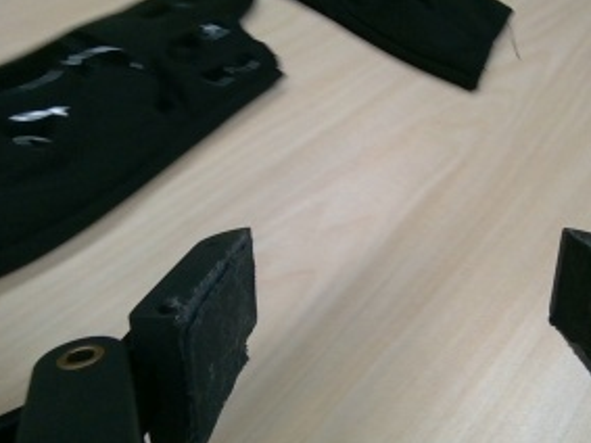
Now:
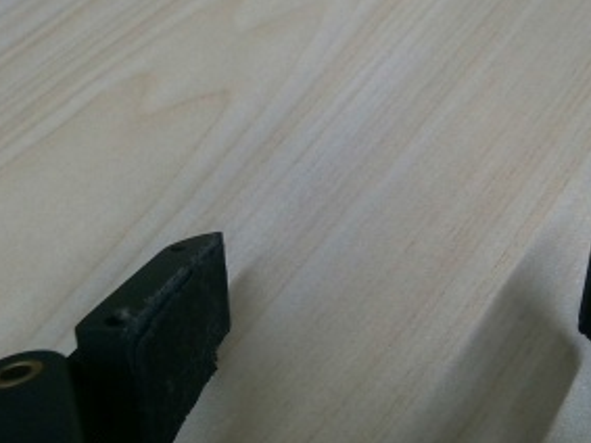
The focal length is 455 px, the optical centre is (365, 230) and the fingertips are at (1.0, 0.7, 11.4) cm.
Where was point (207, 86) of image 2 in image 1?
[302, 266]
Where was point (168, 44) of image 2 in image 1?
[279, 234]
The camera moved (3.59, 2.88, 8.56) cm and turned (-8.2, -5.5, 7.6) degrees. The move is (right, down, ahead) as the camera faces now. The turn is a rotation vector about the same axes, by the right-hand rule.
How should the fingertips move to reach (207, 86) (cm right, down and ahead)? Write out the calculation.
In image 1: (302, 266)
Lens distortion: small
Without the rotation = (302, 266) rotated by (8.2, 5.5, -7.6) degrees = (347, 206)
Shift in x = 347 - 207 = 140 px
Pixels from centre = 347 - 365 = -18 px
Depth = (focal length * move right - pixels from centre * move ahead) / shift = (455 * 3.59 - (-18) * 8.56) / 140 = (1633.45 - (-154.08)) / 140 = 1787.53 / 140 = 12.8 cm
Right of the camera = (x - centre x) * depth / focal length = (207 - 365) * 12.8 / 455 = -4.4 cm
Down from the camera = (y - centre y) * depth / focal length = (86 - 230) * 12.8 / 455 = -4.1 cm
From the fingertips = (right, down, depth) - fingertips = (-4.4, -4.1, 12.8) - (1.0, 0.7, 11.4) = (-5.4, -4.8, 1.4) cm
If I closed now, would that point be between the fingertips? no
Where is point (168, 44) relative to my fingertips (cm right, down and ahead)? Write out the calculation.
In image 1: (279, 234)
Lens distortion: small
Without the rotation = (279, 234) rotated by (8.2, 5.5, -7.6) degrees = (320, 177)
Shift in x = 320 - 168 = 152 px
Pixels from centre = 320 - 365 = -45 px
Depth = (focal length * move right - pixels from centre * move ahead) / shift = (455 * 3.59 - (-45) * 8.56) / 152 = (1633.45 - (-385.2)) / 152 = 2018.65 / 152 = 13.3 cm
Right of the camera = (x - centre x) * depth / focal length = (168 - 365) * 13.3 / 455 = -5.8 cm
Down from the camera = (y - centre y) * depth / focal length = (44 - 230) * 13.3 / 455 = -5.4 cm
From the fingertips = (right, down, depth) - fingertips = (-5.8, -5.4, 13.3) - (1.0, 0.7, 11.4) = (-6.8, -6.1, 1.9) cm
If I closed now, would that point be between the fingertips? no
